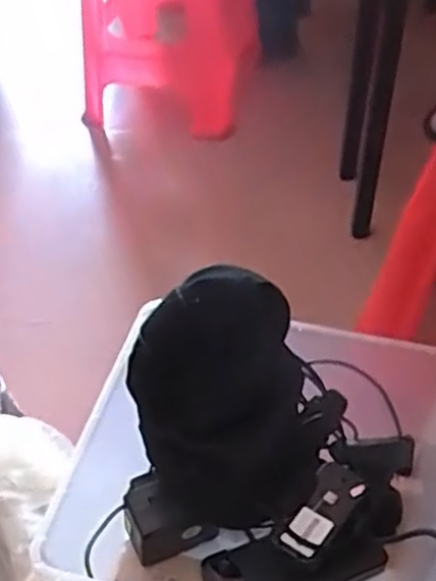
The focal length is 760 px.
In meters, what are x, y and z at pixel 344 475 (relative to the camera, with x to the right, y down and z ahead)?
(0.117, 0.172, 0.693)

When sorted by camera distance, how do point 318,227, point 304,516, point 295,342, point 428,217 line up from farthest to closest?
point 318,227
point 428,217
point 295,342
point 304,516

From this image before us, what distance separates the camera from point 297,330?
70.8 centimetres

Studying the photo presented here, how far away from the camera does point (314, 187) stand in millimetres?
1903

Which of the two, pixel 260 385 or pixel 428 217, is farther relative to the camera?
pixel 428 217

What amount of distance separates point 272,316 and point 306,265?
132.0cm

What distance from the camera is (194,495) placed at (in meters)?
0.648

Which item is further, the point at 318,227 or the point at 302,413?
the point at 318,227

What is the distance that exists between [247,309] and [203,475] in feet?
0.494

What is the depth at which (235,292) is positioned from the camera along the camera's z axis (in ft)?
2.218

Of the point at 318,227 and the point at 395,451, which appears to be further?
the point at 318,227

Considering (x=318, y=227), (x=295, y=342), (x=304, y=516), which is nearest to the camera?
(x=304, y=516)

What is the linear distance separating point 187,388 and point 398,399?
0.203 m

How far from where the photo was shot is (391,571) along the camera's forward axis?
2.187ft

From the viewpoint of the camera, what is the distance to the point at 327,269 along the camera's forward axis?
1.994m

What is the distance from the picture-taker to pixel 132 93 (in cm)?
178.4

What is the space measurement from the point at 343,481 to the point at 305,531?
0.067 m

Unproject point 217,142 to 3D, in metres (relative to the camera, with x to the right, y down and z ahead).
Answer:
(-0.002, -0.341, 1.861)

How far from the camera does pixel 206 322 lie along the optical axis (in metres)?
0.677

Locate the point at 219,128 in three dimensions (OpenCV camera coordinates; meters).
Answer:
(0.003, -0.370, 1.843)

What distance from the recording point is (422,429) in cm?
72.2

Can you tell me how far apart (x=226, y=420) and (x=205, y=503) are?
7.4 cm

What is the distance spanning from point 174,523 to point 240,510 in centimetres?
5.9
